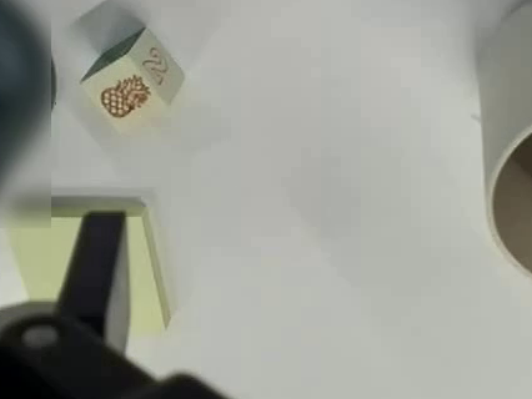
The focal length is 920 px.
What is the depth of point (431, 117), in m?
0.406
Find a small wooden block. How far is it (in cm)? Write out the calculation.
Position in the image: (131, 81)
Endpoints: (100, 111), (170, 55)
Span in the image = sqrt((170 - 100)^2 + (111 - 55)^2) = 90 px
Real span: about 4.0 cm
Depth = focal length * real span / span in the image = 920 * 4.0 / 90 = 40.9 cm
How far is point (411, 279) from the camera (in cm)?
45.8
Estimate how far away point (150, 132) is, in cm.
44.5
